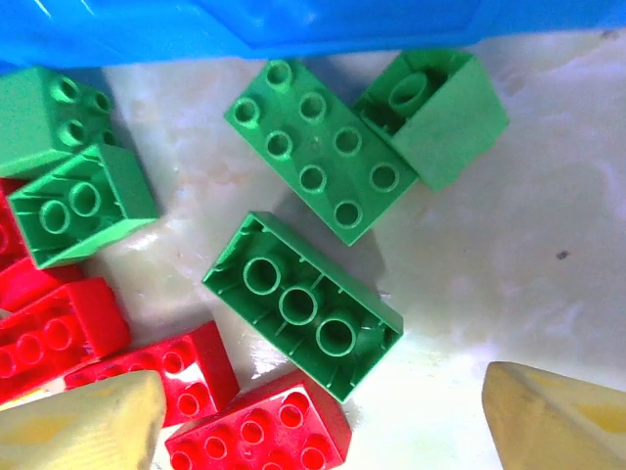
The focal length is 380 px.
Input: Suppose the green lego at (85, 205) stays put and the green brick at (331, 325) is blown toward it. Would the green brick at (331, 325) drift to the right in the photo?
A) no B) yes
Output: A
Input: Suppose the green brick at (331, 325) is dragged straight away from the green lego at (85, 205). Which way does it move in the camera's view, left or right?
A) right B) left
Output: A
